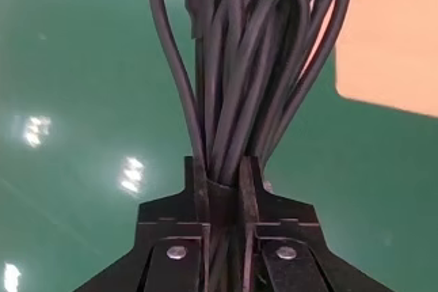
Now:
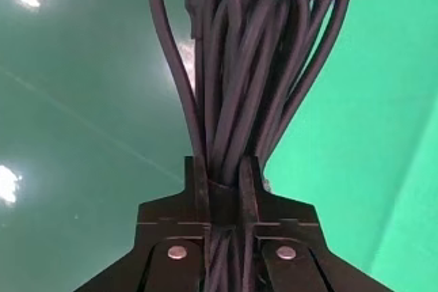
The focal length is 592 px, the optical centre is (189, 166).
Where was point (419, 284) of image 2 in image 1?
out of view
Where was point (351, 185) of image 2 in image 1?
out of view
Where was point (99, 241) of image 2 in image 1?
out of view
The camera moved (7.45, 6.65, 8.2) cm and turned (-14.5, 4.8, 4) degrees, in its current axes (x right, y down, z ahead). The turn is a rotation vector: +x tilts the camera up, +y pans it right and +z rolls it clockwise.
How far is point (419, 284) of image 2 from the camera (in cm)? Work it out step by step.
In image 1: out of view, so can't triangulate
Estimated depth ≈ 40.9 cm
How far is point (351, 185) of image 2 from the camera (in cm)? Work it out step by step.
In image 1: out of view, so can't triangulate
Estimated depth ≈ 42.3 cm
